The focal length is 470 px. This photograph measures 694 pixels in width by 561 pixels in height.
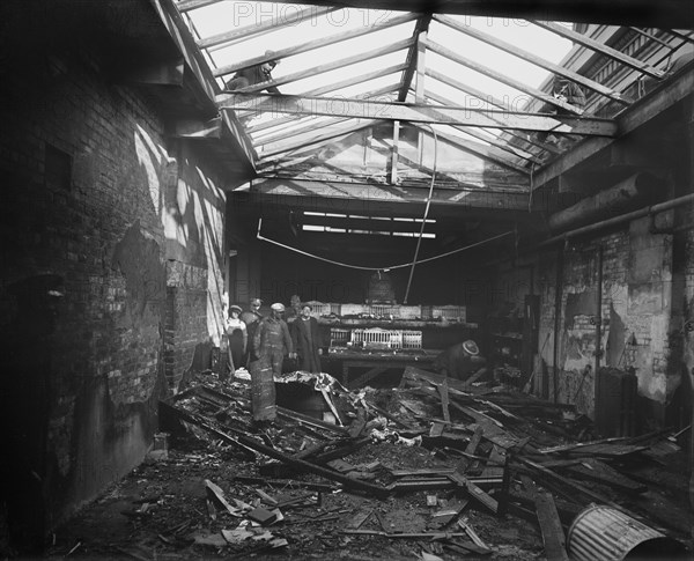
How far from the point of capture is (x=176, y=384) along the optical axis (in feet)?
21.7

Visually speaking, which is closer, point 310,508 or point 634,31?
point 310,508

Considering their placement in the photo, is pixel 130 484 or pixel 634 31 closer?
pixel 130 484

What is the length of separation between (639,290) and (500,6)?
5618mm

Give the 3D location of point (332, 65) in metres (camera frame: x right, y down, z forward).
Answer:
(-0.20, -3.02, 6.57)

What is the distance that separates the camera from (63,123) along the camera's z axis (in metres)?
3.99

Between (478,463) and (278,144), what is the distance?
21.8 ft

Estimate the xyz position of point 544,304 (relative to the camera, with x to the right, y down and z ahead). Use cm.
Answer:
(442, 54, 1048)

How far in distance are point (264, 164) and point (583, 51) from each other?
6.78 meters

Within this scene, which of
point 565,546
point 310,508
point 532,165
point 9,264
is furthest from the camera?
point 532,165

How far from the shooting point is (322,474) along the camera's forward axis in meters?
5.34

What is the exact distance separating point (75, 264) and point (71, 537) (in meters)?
2.28

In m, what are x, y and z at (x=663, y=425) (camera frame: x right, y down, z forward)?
(4.19, 1.91, 6.20)

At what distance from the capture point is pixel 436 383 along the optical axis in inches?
402

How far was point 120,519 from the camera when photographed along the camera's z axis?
4.22 metres

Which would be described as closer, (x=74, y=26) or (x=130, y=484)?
(x=74, y=26)

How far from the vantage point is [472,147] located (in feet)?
30.5

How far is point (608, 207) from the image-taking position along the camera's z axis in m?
7.46

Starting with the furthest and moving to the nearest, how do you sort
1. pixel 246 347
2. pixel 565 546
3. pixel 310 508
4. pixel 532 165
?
pixel 246 347
pixel 532 165
pixel 310 508
pixel 565 546

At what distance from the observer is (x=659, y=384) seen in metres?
6.32

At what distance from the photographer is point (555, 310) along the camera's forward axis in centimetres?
984

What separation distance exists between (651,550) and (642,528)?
0.15 m

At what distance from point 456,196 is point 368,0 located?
22.2 feet
